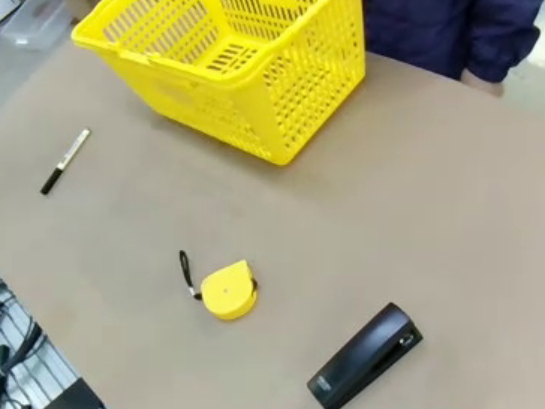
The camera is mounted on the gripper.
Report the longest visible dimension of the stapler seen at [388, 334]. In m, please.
About 0.110 meters, I think.
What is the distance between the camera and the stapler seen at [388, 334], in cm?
Approximately 46.7 centimeters.
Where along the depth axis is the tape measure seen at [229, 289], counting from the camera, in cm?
Around 59.3 centimeters.
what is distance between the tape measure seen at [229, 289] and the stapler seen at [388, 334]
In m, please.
roughly 0.190 meters
